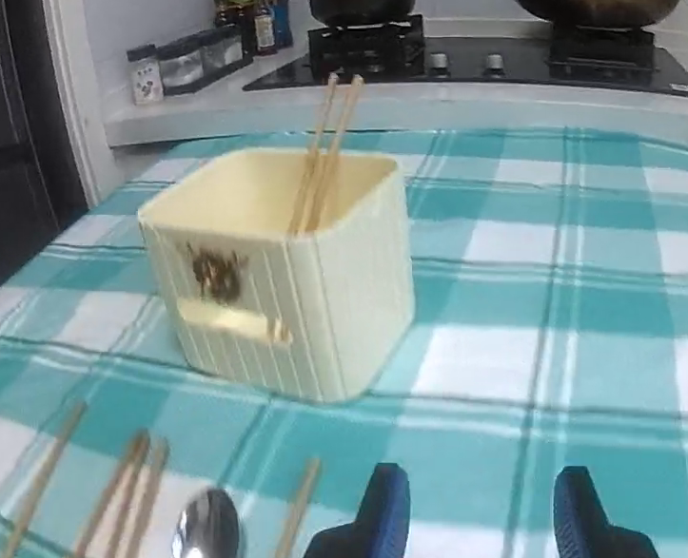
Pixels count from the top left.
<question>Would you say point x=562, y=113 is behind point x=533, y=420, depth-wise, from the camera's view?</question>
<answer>yes</answer>
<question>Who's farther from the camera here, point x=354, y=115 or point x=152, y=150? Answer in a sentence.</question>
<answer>Of point x=354, y=115 and point x=152, y=150, the more remote from the camera is point x=152, y=150.</answer>
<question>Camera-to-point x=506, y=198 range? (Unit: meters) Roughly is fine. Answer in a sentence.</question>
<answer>The distance from the camera to point x=506, y=198 comes out to 0.59 m.</answer>
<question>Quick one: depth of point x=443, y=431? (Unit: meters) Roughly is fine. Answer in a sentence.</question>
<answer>The camera is separated from point x=443, y=431 by 0.34 m.</answer>
